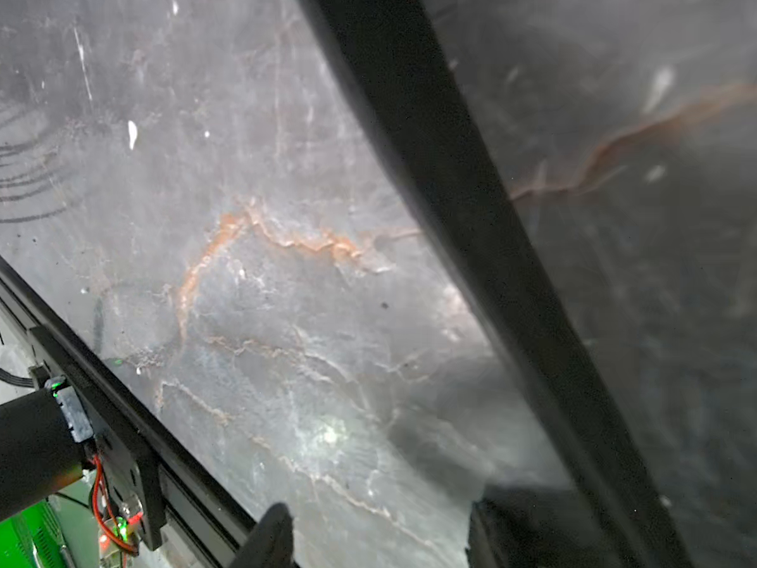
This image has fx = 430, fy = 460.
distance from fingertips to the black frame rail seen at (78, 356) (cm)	24
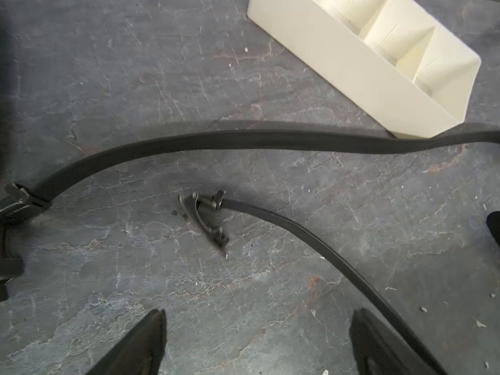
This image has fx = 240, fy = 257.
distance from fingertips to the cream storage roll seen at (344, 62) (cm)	29
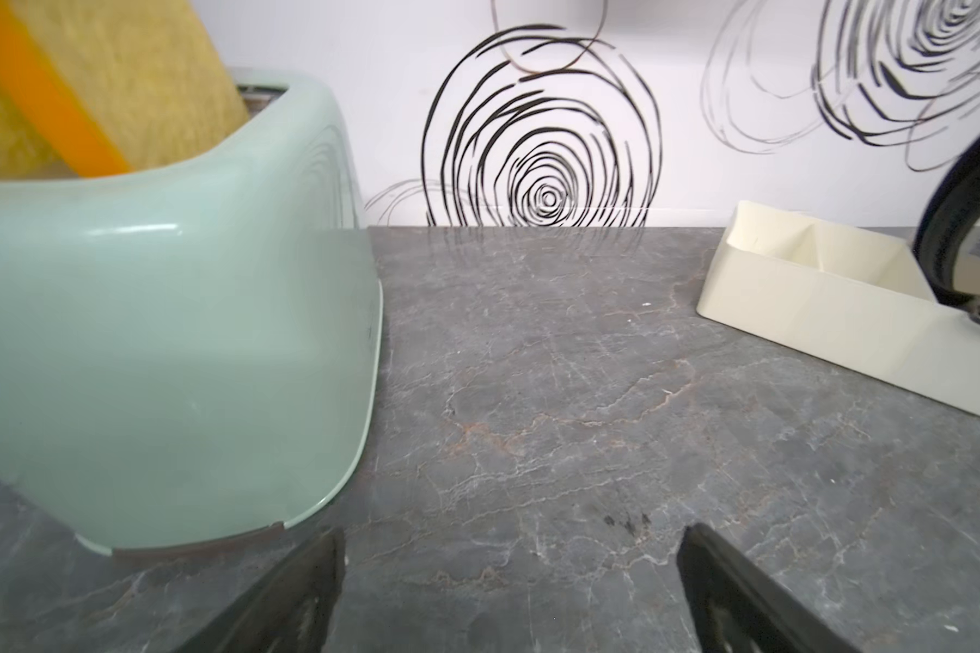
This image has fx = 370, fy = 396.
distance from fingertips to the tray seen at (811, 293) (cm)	32
